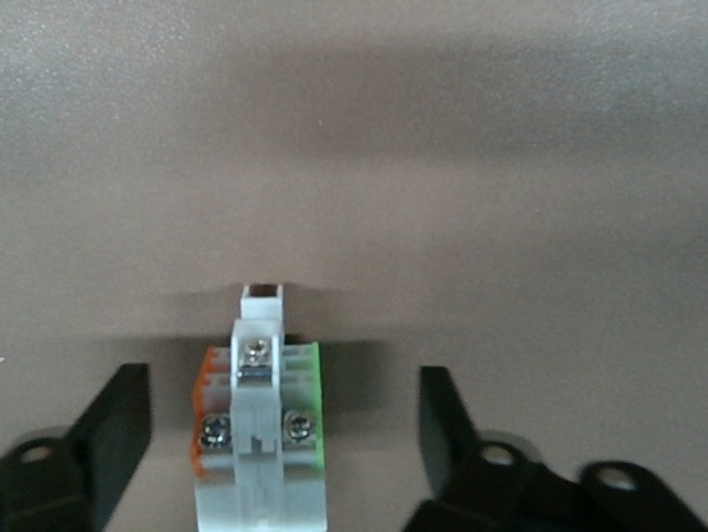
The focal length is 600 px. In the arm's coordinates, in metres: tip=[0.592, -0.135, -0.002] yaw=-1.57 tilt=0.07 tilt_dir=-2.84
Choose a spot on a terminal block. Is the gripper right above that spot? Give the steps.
Terminal block: at (256, 448)
Where the gripper would land: (283, 410)
Offset right in the image ≈ -0.004 m
Offset up in the image ≈ 0.009 m (as if seen from straight overhead; perspective puts the point's pixel below the landing spot)
Image right, in the arm's axes = (cos(yaw), sin(yaw)) = (cos(-1.57), sin(-1.57)) = (0.001, -1.000)
Image up, in the arm's axes = (-sin(yaw), cos(yaw)) = (1.000, 0.001)
Move = offset right × image right + offset up × image up = -0.004 × (0.001, -1.000) + 0.009 × (1.000, 0.001) = (0.009, 0.004) m
Goal = tip + move = (0.592, -0.135) + (0.009, 0.004) = (0.601, -0.131) m
Distance to move = √(0.009² + 0.004²) = 0.010 m
Lined up (within 0.02 m)? 0.010 < 0.02, so yes
